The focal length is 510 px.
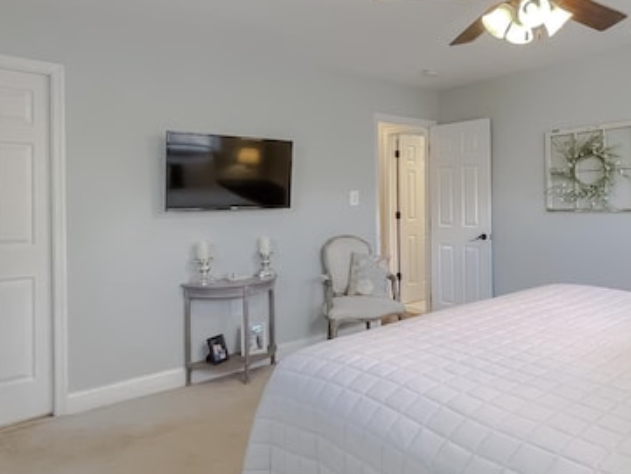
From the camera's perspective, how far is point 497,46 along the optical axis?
3.58 meters

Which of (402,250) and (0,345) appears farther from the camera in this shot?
(402,250)

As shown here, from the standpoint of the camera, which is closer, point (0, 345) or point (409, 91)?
point (0, 345)

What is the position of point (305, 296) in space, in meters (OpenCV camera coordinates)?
(-0.05, 0.49, 4.25)

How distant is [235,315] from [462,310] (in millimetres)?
2115

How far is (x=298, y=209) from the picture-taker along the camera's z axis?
13.8 feet

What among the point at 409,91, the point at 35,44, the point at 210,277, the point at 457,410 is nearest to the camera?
the point at 457,410

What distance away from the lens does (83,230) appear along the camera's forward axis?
3361mm

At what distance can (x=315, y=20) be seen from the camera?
3.19m

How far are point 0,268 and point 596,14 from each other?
3.38 meters

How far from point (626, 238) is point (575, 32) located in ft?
5.10

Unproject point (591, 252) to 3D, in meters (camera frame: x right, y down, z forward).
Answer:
(2.20, 0.13, 3.76)

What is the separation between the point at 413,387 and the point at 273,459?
55 cm

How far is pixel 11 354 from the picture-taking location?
323 cm

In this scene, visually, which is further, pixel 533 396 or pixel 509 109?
pixel 509 109

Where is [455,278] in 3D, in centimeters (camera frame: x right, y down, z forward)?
(139, 41, 484)

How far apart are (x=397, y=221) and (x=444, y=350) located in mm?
4655

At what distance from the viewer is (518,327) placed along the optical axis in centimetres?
189

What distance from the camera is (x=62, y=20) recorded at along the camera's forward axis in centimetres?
325

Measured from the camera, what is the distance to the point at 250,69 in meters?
3.92

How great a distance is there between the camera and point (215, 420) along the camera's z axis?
309cm

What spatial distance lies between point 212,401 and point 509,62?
3387 millimetres

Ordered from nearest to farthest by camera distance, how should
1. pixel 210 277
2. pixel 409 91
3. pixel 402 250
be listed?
pixel 210 277 < pixel 409 91 < pixel 402 250
